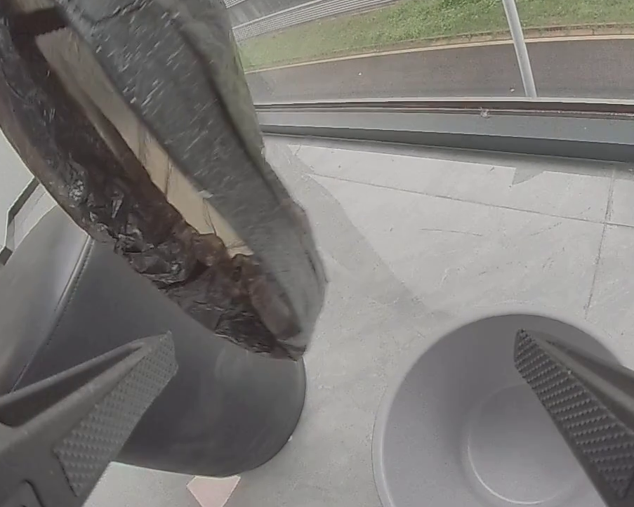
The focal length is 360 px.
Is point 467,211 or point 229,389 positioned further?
point 467,211

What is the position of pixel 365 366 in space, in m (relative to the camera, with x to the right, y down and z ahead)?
(0.079, 0.191, 0.611)

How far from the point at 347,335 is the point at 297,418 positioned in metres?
0.166

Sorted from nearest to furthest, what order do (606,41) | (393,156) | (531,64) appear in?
(606,41) < (531,64) < (393,156)

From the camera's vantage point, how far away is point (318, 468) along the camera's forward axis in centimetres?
56.6

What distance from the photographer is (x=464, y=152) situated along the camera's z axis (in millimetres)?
691

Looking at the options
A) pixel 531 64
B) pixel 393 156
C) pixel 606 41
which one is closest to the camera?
pixel 606 41

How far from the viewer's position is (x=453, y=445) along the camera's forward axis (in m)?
0.439

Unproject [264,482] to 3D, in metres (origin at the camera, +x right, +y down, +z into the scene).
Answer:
(-0.091, 0.396, 0.598)

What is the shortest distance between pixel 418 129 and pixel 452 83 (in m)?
0.124

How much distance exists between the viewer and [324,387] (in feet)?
2.074

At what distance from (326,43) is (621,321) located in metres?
0.767

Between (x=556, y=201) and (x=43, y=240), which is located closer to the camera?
(x=43, y=240)

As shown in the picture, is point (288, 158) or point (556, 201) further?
point (288, 158)

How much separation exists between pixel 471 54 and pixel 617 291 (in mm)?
466

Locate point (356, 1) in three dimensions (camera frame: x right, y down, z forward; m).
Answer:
(0.072, -0.466, 0.567)

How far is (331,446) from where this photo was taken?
574 mm

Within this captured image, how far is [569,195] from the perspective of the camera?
0.527 metres

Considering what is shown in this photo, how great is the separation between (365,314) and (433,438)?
288 mm

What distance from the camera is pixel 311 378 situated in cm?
65.5

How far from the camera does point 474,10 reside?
463 mm

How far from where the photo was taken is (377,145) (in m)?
0.843

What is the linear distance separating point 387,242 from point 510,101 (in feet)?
1.220
